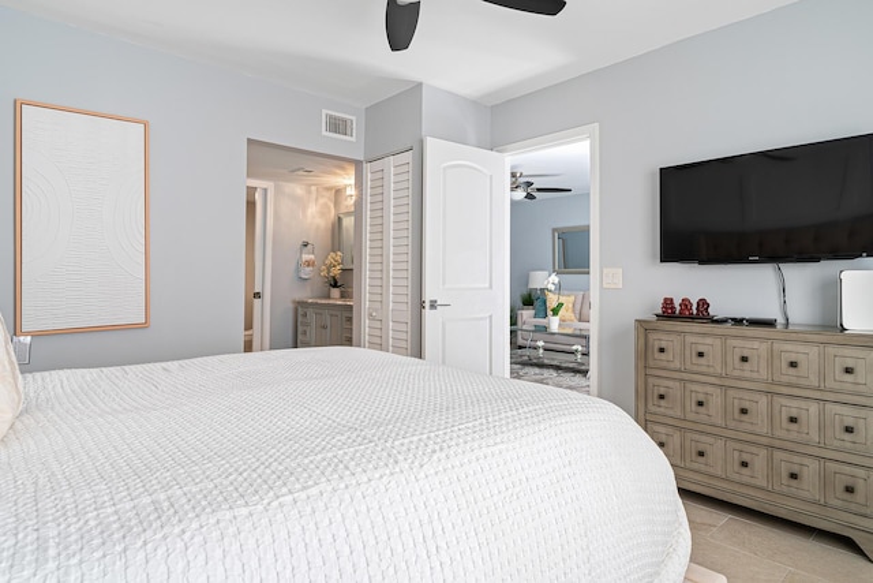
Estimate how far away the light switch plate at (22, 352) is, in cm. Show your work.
Edge pixels: (21, 336), (22, 365)
True size ≈ 15.7 cm
Apparent size = √((22 − 21)² + (365 − 336)²) = 29 px
Focal length ≈ 500 px
Depth = focal length × true size ÷ apparent size = 500 × 15.7 ÷ 29 = 270.7 cm
